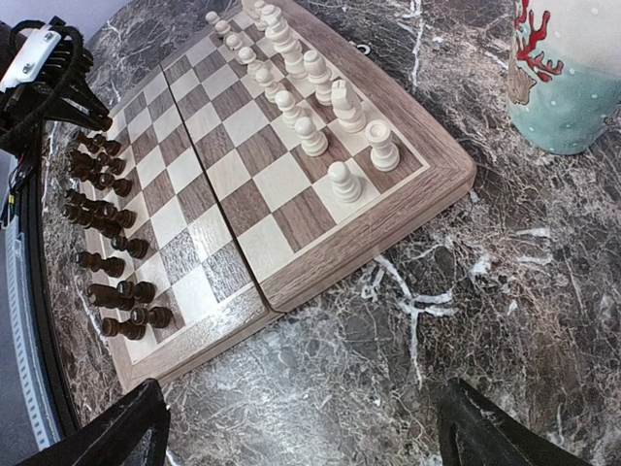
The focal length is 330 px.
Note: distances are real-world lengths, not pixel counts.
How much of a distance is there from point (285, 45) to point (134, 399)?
0.21 metres

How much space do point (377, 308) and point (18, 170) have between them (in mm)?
600

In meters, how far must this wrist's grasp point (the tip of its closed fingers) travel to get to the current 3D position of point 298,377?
0.11

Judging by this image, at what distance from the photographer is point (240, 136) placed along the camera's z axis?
9.04 inches

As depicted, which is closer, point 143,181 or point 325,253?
point 325,253

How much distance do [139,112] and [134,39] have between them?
0.757ft

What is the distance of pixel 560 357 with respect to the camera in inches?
5.62

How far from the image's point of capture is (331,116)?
20.8cm

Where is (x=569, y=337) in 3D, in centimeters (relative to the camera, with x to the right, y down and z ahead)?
(15.6, 6.0, 14.4)

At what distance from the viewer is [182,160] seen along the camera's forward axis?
24.4cm

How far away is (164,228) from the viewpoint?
232mm

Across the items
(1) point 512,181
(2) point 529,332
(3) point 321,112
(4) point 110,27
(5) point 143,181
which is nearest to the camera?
(2) point 529,332

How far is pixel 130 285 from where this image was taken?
20.3cm

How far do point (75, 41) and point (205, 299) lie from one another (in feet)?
0.62

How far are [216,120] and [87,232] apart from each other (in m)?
0.17

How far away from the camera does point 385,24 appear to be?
24.5cm

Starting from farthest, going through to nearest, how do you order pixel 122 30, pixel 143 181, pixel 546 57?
pixel 122 30 > pixel 143 181 > pixel 546 57

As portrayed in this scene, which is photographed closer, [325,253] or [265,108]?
[325,253]

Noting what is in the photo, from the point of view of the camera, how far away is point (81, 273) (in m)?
0.30

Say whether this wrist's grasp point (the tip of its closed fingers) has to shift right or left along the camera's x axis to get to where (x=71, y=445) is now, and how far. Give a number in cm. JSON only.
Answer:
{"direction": "left", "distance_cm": 5.3}

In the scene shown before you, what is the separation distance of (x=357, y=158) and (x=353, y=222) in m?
0.04

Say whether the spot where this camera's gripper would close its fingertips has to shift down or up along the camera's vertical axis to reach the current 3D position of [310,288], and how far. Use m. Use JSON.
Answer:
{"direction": "up", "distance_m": 0.021}

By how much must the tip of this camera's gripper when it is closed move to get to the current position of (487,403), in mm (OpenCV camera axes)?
(50, -6, -21)

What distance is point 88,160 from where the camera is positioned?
0.28 metres

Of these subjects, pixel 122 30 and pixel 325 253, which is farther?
pixel 122 30

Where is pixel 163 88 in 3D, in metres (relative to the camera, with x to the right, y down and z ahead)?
(-0.135, -0.141, 0.285)

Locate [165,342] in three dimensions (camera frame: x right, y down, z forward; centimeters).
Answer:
(-9.3, 7.4, 20.6)
